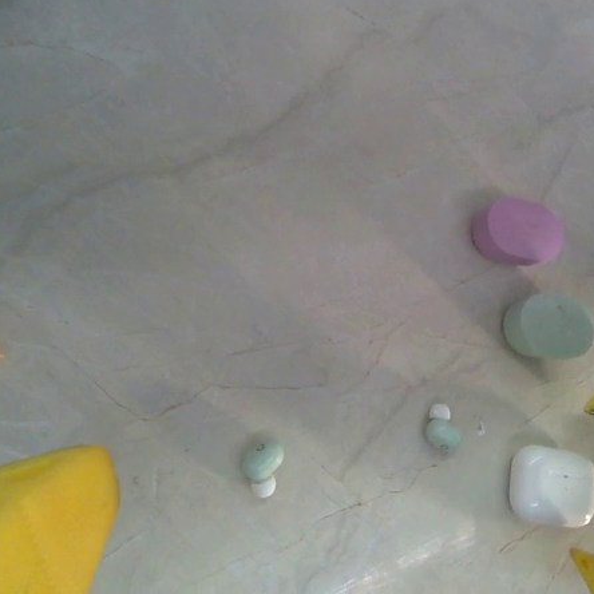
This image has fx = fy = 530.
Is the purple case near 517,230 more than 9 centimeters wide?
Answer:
no
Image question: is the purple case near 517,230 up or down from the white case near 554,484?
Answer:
up
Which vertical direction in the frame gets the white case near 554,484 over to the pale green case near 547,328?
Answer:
up
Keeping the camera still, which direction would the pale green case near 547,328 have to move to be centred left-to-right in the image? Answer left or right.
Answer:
left
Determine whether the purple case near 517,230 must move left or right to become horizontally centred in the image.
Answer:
left
